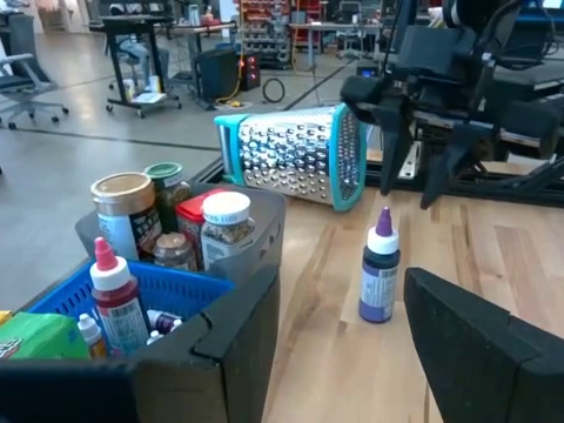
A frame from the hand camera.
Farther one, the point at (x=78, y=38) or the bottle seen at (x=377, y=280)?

the point at (x=78, y=38)

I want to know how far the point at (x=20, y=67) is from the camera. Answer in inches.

148.9 in

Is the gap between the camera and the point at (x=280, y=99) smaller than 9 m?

yes

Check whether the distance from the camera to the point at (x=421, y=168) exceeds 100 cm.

no

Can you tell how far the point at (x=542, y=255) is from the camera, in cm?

45.6 cm

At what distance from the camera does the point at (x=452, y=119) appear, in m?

0.320 m

